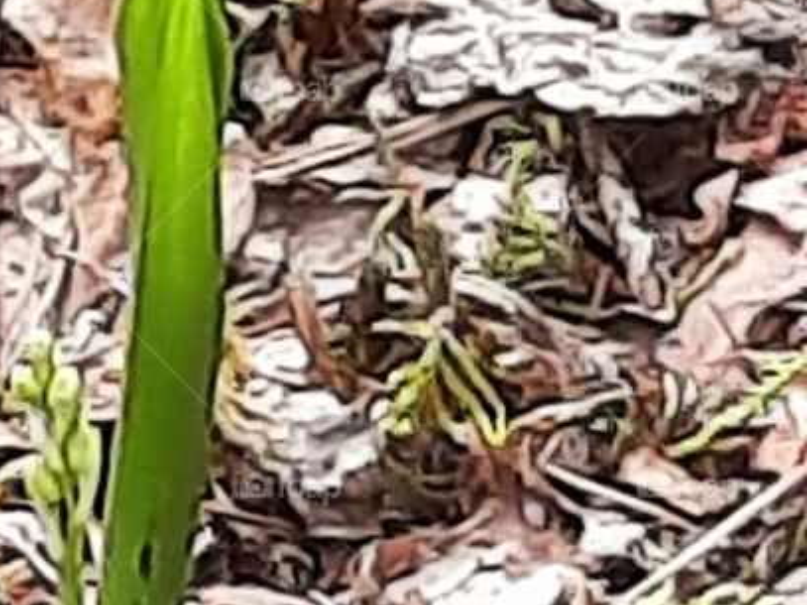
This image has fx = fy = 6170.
1. depth from camera for the white dried leaf located at x=556, y=52
Roughly is fine.
70cm or so.
